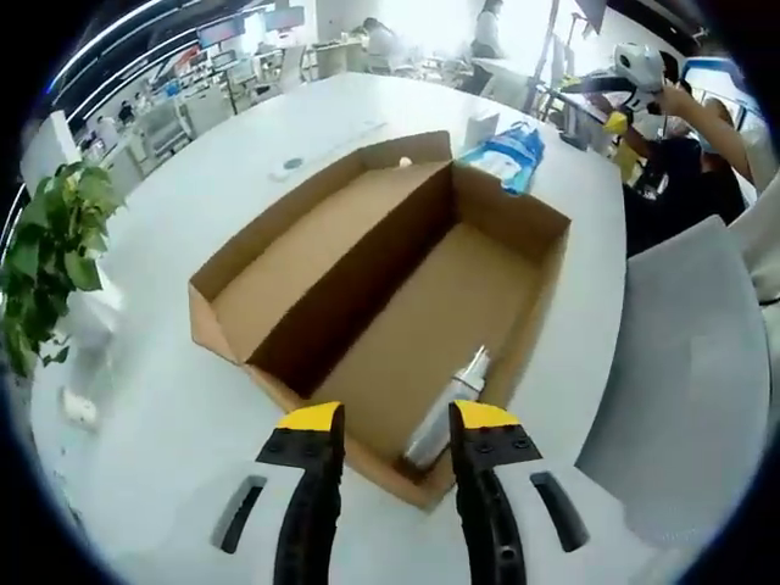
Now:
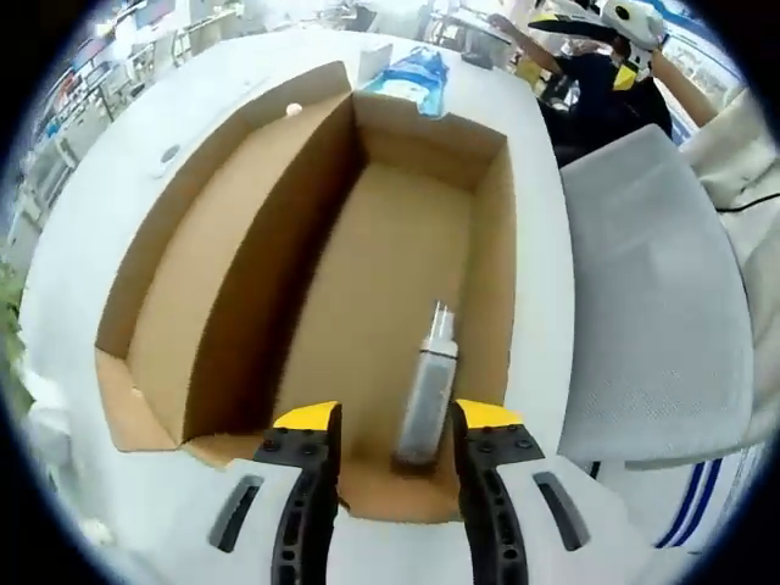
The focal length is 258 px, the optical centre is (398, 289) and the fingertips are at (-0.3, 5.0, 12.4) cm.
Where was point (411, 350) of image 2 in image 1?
[447, 379]
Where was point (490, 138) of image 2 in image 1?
[556, 220]
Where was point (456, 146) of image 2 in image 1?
[526, 222]
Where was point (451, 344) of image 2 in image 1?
[480, 380]
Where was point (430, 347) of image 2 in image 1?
[462, 378]
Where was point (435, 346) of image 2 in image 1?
[467, 378]
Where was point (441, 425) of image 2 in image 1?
[448, 442]
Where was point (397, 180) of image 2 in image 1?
[474, 243]
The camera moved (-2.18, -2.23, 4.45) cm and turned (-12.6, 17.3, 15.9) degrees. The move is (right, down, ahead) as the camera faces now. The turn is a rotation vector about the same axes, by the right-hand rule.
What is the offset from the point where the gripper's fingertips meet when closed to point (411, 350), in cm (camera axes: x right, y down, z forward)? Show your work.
In image 1: (447, 379)
Lens distortion: too large to triangulate
Depth by eye ≈ 20.2 cm
Right of the camera = (x - centre x) * depth / focal length = (411 - 398) * 20.2 / 258 = 1.0 cm
Down from the camera = (y - centre y) * depth / focal length = (350 - 289) * 20.2 / 258 = 4.8 cm
Offset = (right, down, depth) - fingertips = (1.0, 4.8, 20.2) - (-0.3, 5.0, 12.4) = (1.3, -0.2, 7.8) cm
Between the fingers? no
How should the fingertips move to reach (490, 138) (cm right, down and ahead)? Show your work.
In image 1: (556, 220)
Lens distortion: too large to triangulate
Depth by eye ≈ 19.9 cm
Right of the camera ≈ 8.5 cm
Down from the camera ≈ -14.1 cm
Offset = (right, down, depth) - fingertips = (8.5, -14.1, 19.9) - (-0.3, 5.0, 12.4) = (8.8, -19.1, 7.5) cm
Between the fingers? no
